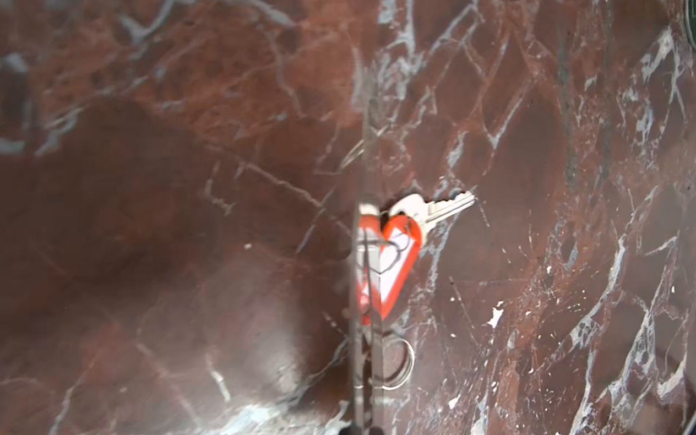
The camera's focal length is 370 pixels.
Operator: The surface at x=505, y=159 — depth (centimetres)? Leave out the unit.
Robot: 19.7
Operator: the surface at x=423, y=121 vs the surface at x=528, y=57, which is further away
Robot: surface at x=528, y=57
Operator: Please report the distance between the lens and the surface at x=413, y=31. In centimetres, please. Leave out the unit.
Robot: 16.2
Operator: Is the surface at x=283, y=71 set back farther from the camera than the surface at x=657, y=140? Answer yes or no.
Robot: No.
